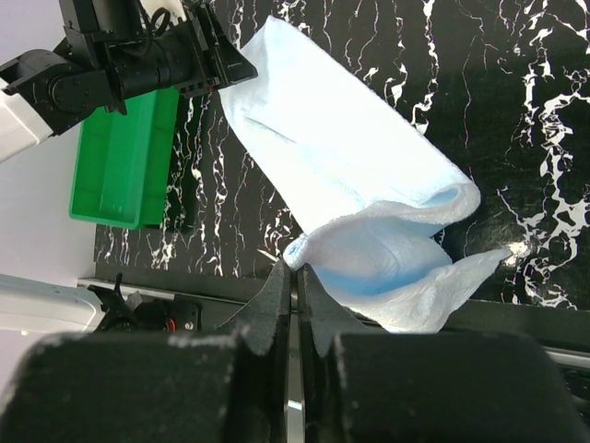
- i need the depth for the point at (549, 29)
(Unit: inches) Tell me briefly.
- The point at (549, 29) appears at a camera distance of 14.8 inches.
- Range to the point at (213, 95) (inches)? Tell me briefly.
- The point at (213, 95) appears at a camera distance of 25.1 inches.
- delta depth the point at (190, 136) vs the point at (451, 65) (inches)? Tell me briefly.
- The point at (190, 136) is farther from the camera than the point at (451, 65) by 9.2 inches.
